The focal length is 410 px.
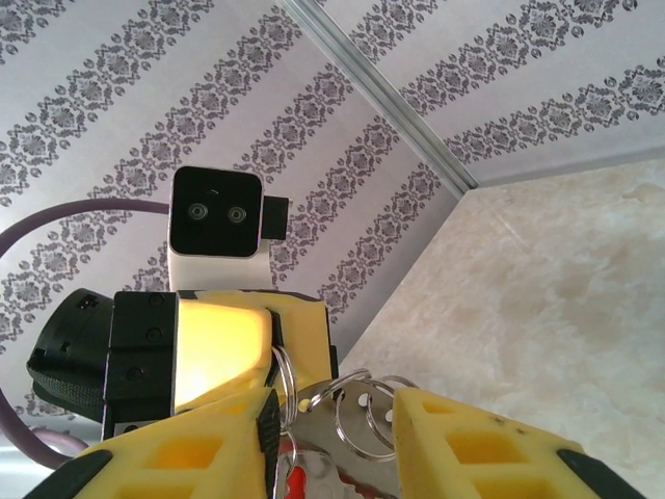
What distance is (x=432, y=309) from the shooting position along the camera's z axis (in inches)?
25.25

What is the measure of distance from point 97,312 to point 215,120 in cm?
54.6

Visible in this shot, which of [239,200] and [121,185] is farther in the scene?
[121,185]

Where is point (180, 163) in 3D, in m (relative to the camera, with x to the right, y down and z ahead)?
(-0.258, -0.153, 0.690)

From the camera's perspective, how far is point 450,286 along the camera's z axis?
2.120 feet

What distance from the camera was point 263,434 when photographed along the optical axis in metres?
0.08

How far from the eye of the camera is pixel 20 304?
0.62 m

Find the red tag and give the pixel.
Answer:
(296, 483)

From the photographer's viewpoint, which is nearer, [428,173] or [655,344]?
[655,344]

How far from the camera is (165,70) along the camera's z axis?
674 mm

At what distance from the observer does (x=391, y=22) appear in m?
0.65

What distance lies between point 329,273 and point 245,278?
59.2cm

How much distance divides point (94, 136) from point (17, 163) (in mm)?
114

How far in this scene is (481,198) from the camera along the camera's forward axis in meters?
0.76

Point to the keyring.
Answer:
(333, 388)

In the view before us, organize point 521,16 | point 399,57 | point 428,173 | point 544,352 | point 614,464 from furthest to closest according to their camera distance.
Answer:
point 428,173, point 399,57, point 521,16, point 544,352, point 614,464

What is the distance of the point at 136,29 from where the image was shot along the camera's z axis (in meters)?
0.66

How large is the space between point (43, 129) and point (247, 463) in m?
0.73

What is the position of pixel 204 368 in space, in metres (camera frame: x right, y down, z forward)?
(-0.037, 0.033, 0.117)
